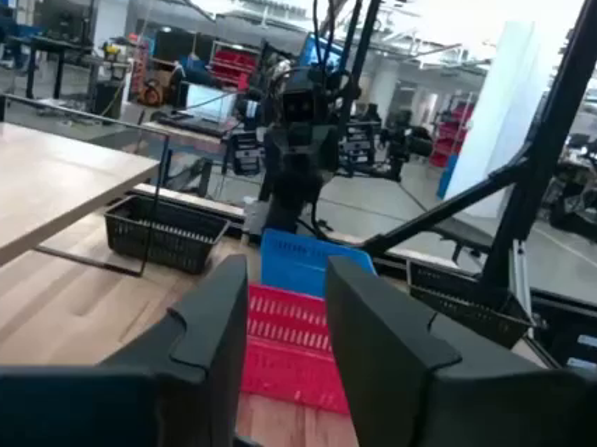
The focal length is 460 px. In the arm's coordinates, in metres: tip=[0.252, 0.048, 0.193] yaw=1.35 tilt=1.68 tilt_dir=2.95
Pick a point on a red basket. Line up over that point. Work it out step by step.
Red basket: pixel (292, 374)
Spot straight below the gripper: below the image
Offset right in the image ~ 0.065 m
Offset up in the image ~ 0.243 m
Image right, in the arm's axes = (cos(yaw), sin(yaw)) = (cos(1.35), sin(1.35)) = (0.219, 0.976)
Image up, in the arm's axes = (-sin(yaw), cos(yaw)) = (-0.976, 0.219)
Move = offset right * image right + offset up * image up = 0.065 * (0.219, 0.976) + 0.243 * (-0.976, 0.219) = (-0.223, 0.117) m
Target = tip + move = (0.252, 0.048) + (-0.223, 0.117) = (0.029, 0.165) m
Distance to move = sqrt((-0.223)**2 + 0.117**2) = 0.252 m
Lined up already (within 0.02 m)? 0.252 >= 0.02, so no
